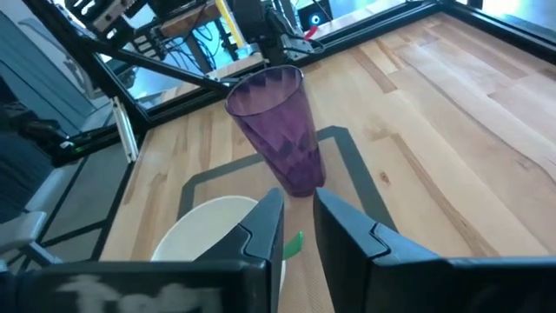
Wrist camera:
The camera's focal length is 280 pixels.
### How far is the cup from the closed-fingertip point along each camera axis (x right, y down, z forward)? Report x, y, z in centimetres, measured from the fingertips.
[-0.9, -4.3, 18.2]

